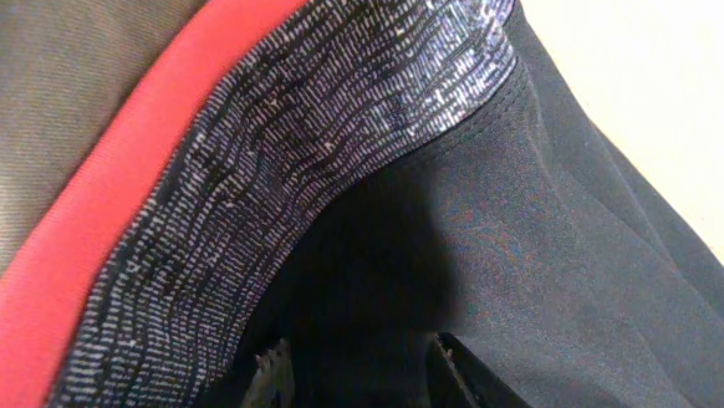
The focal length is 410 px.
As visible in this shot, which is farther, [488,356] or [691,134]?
[691,134]

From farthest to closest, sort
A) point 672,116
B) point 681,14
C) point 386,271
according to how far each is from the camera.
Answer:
point 681,14 → point 672,116 → point 386,271

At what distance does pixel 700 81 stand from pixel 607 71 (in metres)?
0.109

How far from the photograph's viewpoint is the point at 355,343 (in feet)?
0.362

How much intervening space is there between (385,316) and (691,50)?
0.279 m

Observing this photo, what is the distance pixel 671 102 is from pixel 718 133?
5.9 cm

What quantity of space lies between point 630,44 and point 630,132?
0.053 meters

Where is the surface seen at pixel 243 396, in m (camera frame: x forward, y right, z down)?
(0.064, -0.019, 0.031)

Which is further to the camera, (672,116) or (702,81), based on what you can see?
(702,81)

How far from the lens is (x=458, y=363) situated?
74 mm

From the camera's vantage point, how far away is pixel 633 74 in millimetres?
216

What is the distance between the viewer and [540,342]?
142 millimetres

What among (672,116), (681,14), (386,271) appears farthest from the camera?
(681,14)

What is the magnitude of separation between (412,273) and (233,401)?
0.069 meters

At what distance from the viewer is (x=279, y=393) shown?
0.088m

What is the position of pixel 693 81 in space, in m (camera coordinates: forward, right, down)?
(0.253, 0.207, -0.077)

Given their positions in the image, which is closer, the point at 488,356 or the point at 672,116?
the point at 488,356

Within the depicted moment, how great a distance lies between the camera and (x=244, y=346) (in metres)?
0.095

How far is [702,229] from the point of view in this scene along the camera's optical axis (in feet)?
0.753

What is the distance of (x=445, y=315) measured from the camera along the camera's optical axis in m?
0.124

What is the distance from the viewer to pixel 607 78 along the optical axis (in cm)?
20.2

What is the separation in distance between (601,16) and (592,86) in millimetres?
44

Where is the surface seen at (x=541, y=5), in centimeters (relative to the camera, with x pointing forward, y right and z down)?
(18.3, 8.1, -8.9)
